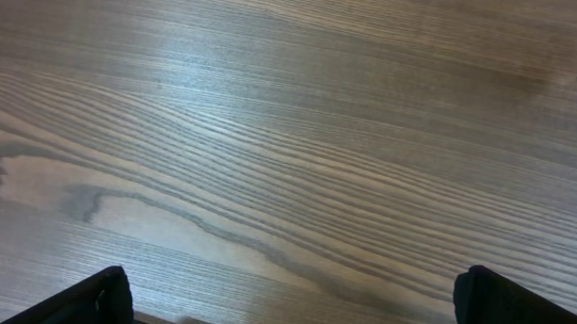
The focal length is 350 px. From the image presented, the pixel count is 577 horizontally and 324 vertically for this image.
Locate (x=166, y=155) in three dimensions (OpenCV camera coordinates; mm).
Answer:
(-133, -8, 382)

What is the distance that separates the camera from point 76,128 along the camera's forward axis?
39.5 centimetres

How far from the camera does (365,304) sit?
0.350 meters

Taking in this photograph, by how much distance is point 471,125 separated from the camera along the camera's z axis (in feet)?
1.144

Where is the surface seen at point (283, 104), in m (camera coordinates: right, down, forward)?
(-0.006, -0.061, 0.371)

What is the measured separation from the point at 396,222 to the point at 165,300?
25.8 centimetres

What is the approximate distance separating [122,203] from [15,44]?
228 millimetres

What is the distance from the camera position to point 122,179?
0.386m

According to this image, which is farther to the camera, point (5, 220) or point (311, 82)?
point (5, 220)

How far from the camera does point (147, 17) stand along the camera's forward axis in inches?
15.47

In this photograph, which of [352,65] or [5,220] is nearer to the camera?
[352,65]

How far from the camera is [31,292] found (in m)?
0.391

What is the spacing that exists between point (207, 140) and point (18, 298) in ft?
0.913

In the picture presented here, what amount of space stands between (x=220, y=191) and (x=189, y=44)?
0.167 m

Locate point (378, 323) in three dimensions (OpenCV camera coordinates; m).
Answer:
(0.091, 0.164, 0.347)

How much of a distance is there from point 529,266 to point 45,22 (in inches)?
23.24

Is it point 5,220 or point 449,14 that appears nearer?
point 449,14

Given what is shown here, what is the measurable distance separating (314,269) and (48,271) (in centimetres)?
29.6

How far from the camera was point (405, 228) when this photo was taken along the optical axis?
350 mm

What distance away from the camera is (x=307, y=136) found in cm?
36.7

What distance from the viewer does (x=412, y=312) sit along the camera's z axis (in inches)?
13.55
